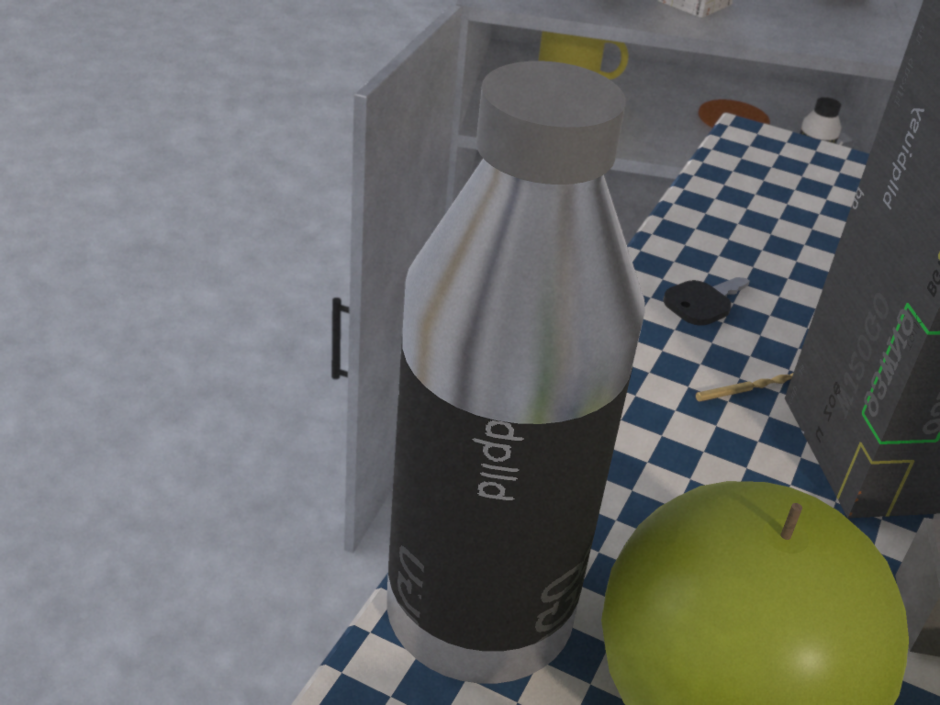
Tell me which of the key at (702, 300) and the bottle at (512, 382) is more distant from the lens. The key
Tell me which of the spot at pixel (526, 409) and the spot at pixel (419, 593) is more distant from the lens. The spot at pixel (419, 593)
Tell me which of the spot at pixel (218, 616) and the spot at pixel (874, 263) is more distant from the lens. The spot at pixel (218, 616)
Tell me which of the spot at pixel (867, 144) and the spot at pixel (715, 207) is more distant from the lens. The spot at pixel (867, 144)
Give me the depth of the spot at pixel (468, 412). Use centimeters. 25.3 cm
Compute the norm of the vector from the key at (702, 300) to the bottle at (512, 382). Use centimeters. 23.6 cm
